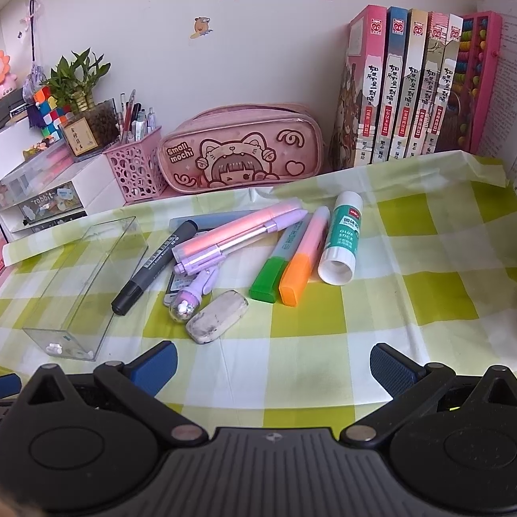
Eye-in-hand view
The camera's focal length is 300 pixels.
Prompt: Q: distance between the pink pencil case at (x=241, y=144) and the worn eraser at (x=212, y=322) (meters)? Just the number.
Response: 0.24

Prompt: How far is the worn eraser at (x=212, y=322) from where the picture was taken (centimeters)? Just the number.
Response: 22

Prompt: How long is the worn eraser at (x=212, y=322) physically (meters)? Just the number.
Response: 0.05

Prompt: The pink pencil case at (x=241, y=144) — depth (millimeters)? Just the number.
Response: 350

